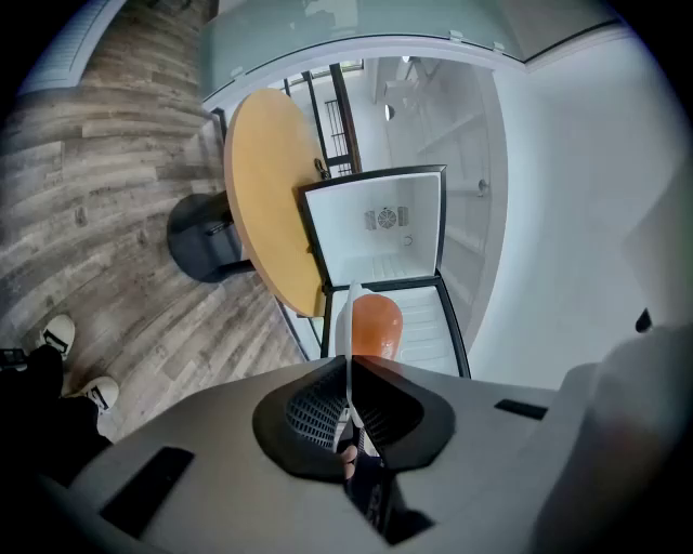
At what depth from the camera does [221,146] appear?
829 mm

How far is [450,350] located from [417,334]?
0.112 metres

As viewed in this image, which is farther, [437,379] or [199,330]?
[199,330]

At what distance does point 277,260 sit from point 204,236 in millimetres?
815

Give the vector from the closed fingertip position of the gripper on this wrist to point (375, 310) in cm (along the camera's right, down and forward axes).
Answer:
(1.4, -2.6, 1.8)

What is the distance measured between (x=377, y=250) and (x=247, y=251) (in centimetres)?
60.2

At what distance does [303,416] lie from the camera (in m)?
0.065

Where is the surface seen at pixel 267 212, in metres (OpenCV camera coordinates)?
(-0.188, -0.150, 0.348)

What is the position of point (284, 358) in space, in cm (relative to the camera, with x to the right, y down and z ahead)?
(-65.7, 85.5, 152.2)

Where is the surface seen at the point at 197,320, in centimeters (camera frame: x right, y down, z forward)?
(-82.6, 24.7, 69.6)

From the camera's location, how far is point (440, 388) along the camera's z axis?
6.1 centimetres

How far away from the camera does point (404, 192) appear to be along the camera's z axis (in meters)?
0.620

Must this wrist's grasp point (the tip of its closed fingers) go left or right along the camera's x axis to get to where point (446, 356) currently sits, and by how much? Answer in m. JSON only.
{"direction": "right", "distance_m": 0.280}

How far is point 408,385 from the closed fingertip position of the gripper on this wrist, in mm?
48

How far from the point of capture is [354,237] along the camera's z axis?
0.756 m

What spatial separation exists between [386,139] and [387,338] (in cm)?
348.8

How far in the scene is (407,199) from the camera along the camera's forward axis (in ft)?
2.089

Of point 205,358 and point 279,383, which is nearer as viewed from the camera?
point 279,383

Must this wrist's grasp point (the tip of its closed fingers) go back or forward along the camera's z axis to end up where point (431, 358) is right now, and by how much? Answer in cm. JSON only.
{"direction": "forward", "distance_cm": 31.0}

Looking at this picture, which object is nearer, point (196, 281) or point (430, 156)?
point (196, 281)

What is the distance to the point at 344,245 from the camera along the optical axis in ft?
2.561

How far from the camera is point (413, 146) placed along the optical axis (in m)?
2.440

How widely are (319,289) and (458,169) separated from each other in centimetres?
344.6

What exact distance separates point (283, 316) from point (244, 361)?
653 mm

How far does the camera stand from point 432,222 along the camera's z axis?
52.0 cm

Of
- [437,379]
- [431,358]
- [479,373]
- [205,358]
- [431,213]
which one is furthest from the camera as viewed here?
[479,373]

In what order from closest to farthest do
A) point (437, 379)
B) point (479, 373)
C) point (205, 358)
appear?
point (437, 379) → point (205, 358) → point (479, 373)
